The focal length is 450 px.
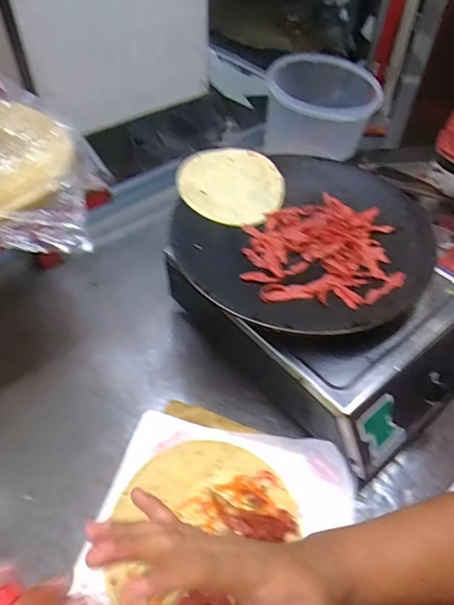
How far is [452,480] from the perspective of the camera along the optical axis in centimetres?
54.0

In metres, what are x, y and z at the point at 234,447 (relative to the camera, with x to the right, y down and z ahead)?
(0.009, 0.178, 0.549)

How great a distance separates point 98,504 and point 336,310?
13.82 inches

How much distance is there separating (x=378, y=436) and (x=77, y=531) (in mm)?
348

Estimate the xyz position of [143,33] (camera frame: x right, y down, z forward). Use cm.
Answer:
(-13.1, -42.3, 70.4)

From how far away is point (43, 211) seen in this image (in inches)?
15.60

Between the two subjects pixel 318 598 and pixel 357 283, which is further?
pixel 357 283

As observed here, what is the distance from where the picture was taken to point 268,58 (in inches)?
87.79

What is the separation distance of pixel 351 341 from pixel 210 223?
0.787 feet

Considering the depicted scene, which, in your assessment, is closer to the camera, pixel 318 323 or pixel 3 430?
pixel 318 323

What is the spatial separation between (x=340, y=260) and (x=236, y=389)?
0.222 m

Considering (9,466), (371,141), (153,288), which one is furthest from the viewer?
(371,141)

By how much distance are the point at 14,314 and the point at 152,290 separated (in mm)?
222

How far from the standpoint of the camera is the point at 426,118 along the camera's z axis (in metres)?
0.893

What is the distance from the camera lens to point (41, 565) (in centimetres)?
47.3

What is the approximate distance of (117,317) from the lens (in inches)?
27.86

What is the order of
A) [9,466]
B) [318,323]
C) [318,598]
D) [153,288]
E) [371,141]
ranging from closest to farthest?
1. [318,598]
2. [318,323]
3. [9,466]
4. [153,288]
5. [371,141]

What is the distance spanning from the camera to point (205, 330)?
673 millimetres

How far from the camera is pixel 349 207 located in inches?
24.57

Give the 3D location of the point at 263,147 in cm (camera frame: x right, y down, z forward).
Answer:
(7.9, -33.2, 95.8)

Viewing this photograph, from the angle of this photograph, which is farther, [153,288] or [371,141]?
[371,141]

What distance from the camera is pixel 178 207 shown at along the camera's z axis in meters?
0.611

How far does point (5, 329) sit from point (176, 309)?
0.875 ft
